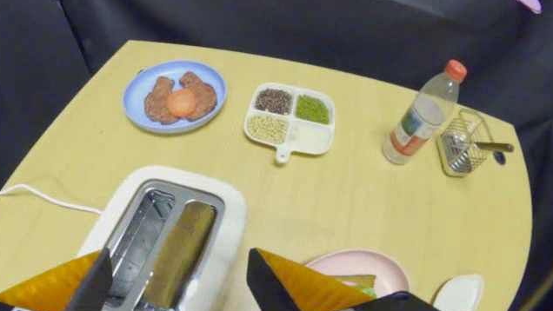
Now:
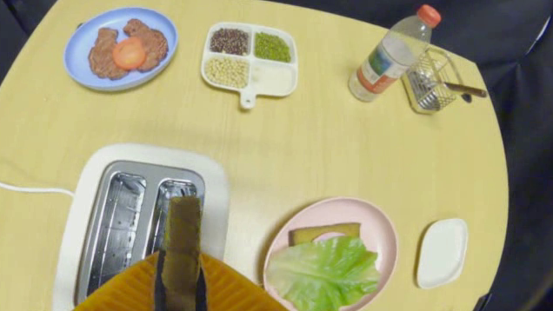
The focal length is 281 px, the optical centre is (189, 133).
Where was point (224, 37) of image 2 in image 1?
[269, 97]
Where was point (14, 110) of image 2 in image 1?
[67, 137]
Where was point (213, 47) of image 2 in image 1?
[257, 105]
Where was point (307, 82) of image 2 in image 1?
[342, 143]
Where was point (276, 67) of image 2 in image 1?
[314, 127]
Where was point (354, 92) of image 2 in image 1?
[387, 155]
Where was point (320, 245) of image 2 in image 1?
hidden
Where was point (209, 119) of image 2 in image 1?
[244, 169]
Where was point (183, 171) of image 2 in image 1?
[207, 197]
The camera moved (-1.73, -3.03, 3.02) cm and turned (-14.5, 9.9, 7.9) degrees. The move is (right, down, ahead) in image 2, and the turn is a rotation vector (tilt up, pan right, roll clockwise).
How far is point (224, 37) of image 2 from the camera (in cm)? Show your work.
In image 1: (269, 97)
Lens distortion: too large to triangulate
Depth by eye: about 46.5 cm
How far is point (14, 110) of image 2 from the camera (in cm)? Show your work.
In image 1: (67, 137)
Lens distortion: too large to triangulate
Depth by eye: about 43.2 cm
